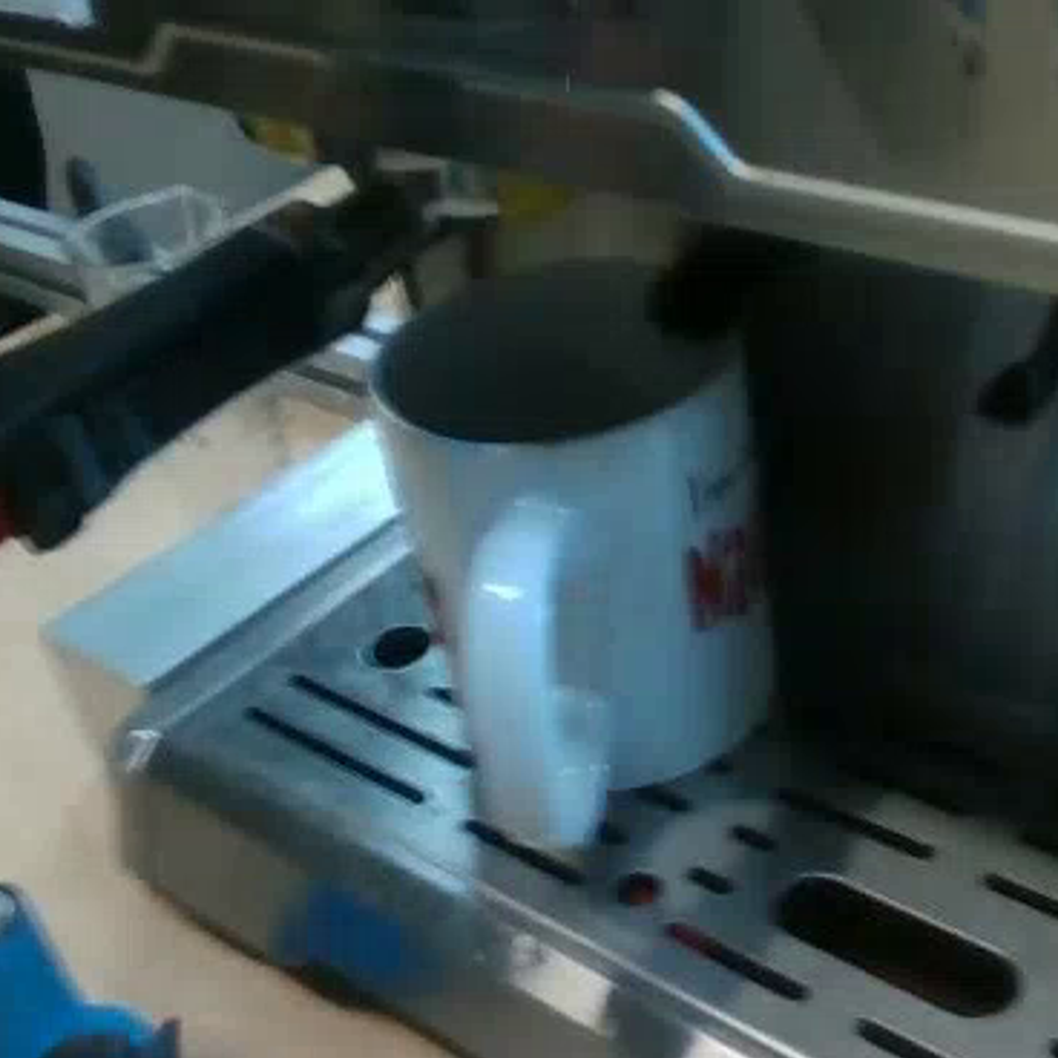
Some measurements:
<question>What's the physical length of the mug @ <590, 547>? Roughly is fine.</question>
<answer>around 5 inches</answer>
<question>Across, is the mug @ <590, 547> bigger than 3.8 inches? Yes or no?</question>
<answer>no</answer>
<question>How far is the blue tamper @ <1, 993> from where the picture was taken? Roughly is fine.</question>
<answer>around 15 inches</answer>
